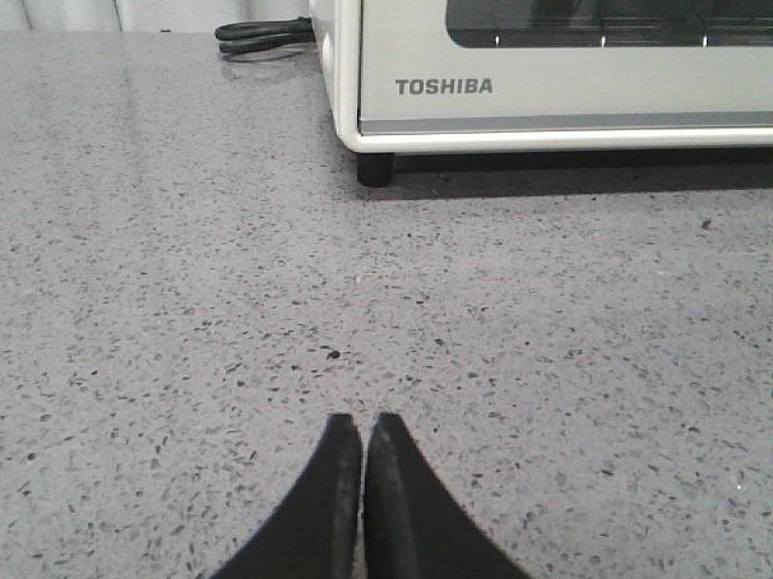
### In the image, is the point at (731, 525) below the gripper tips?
yes

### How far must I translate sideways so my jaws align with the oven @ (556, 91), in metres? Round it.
0.08 right

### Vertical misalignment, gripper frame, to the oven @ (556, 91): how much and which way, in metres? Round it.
0.05 up

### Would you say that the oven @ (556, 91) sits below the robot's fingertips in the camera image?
no

